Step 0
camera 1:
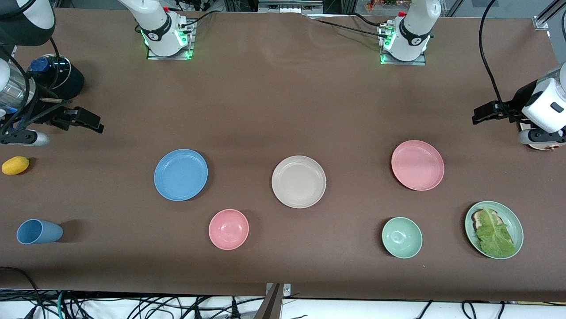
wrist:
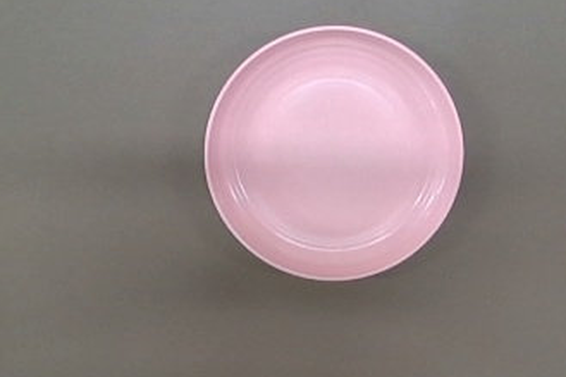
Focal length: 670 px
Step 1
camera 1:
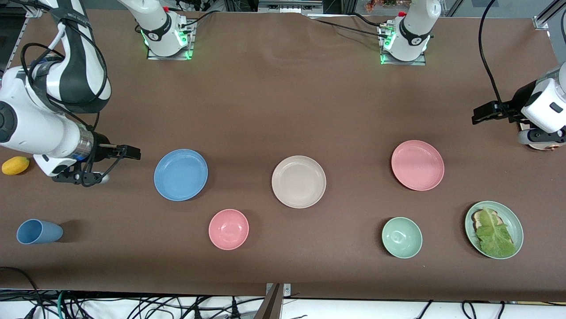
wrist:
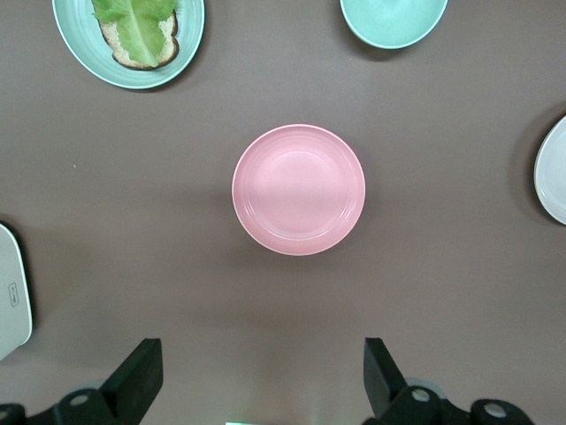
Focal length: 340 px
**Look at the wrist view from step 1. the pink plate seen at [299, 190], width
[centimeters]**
19.9 cm

